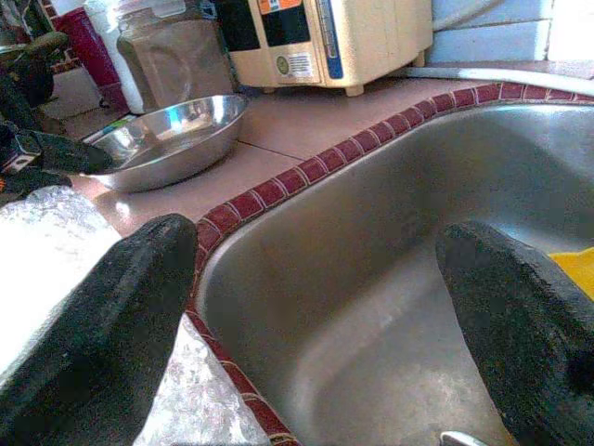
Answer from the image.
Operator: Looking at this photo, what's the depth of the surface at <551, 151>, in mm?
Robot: Somewhere near 299 mm.
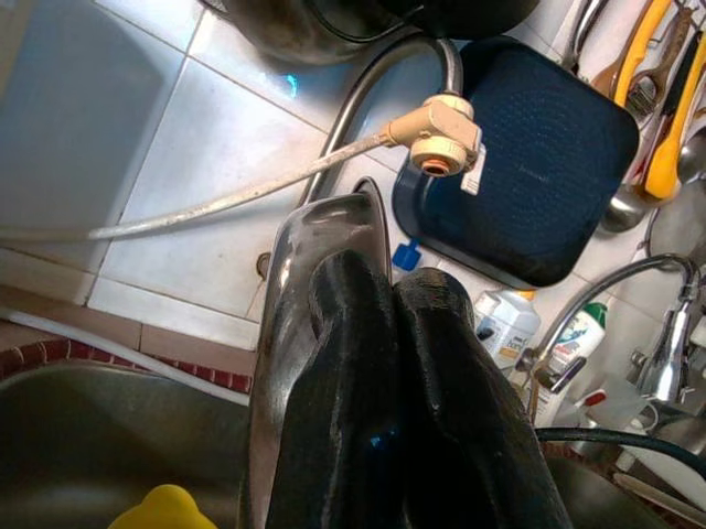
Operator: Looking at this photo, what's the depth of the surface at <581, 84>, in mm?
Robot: Somewhere near 502 mm.
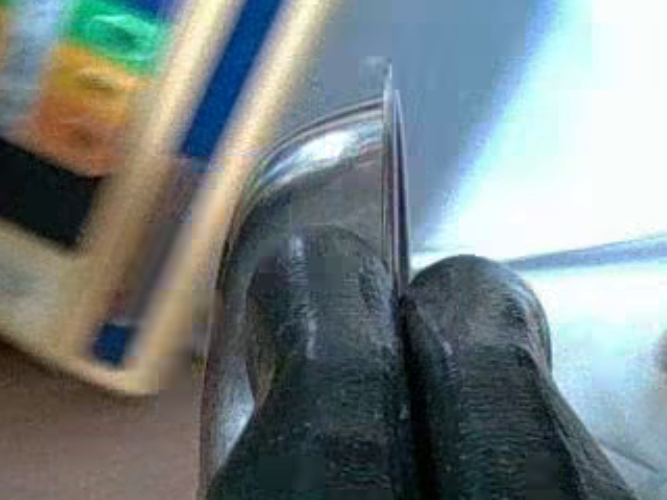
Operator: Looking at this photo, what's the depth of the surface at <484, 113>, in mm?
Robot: Somewhere near 446 mm.
